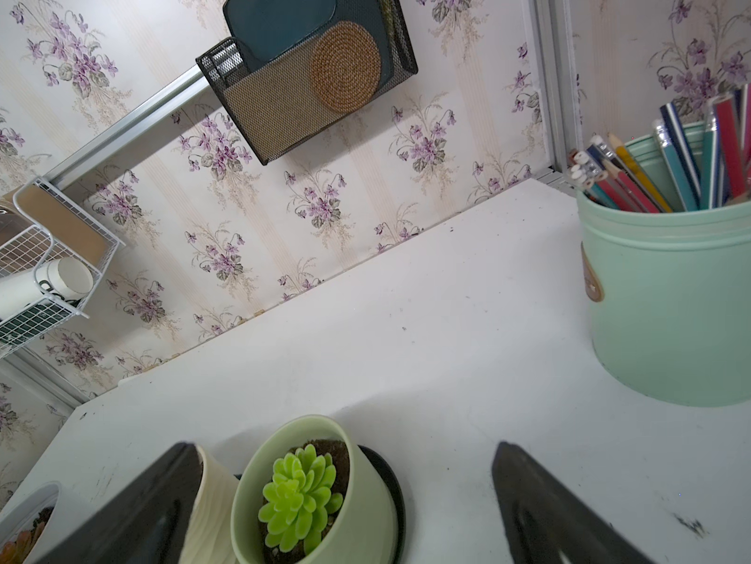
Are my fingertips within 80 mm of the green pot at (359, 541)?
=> no
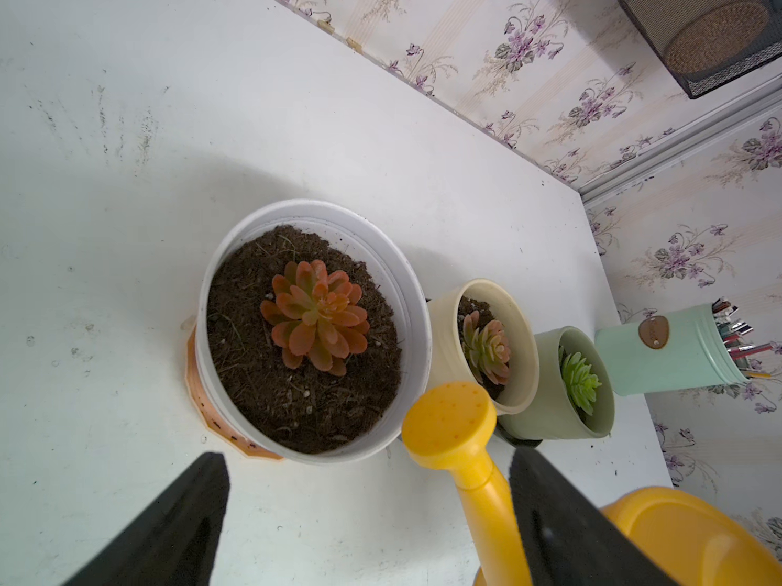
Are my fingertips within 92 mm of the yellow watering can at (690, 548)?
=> no
